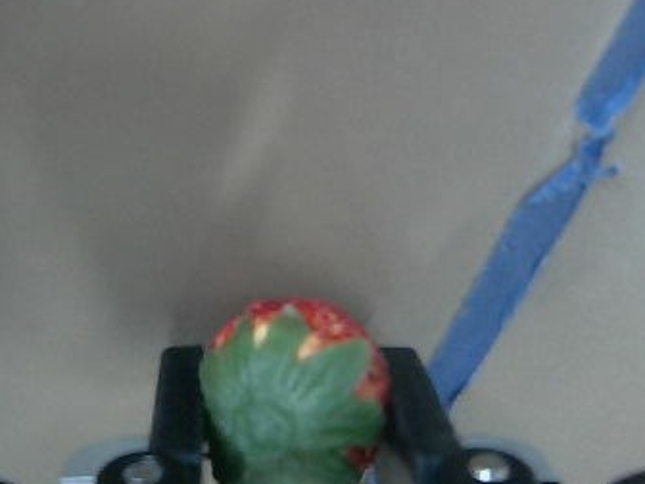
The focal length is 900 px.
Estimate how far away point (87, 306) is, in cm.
14.5
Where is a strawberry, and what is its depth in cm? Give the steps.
Location: (294, 377)
Opposite edges: (206, 405), (386, 405)
Size in the image = 386 - 206 = 180 px
Actual size ≈ 2.6 cm
Distance from the camera = focal length * actual size / size in the image = 900 * 2.6 / 180 = 13.0 cm
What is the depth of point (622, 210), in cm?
14.3
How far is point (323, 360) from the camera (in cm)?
13.0
